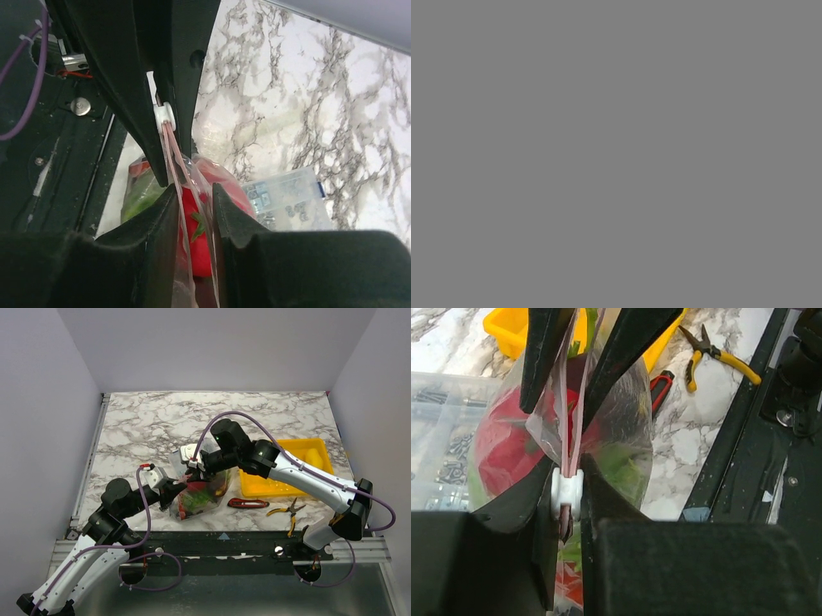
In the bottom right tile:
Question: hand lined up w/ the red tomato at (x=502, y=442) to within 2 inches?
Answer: Yes

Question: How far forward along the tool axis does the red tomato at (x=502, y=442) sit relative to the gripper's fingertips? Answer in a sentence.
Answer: Along where the gripper points, the separation between its tips and the red tomato at (x=502, y=442) is 0.8 inches.

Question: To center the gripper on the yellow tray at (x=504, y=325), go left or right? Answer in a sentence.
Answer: To line up with the yellow tray at (x=504, y=325), the gripper must shift left.

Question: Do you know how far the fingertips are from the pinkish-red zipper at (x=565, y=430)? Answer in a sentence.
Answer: The pinkish-red zipper at (x=565, y=430) sits 1.0 inches from the gripper's fingertips.

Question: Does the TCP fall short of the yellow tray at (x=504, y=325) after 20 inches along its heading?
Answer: No

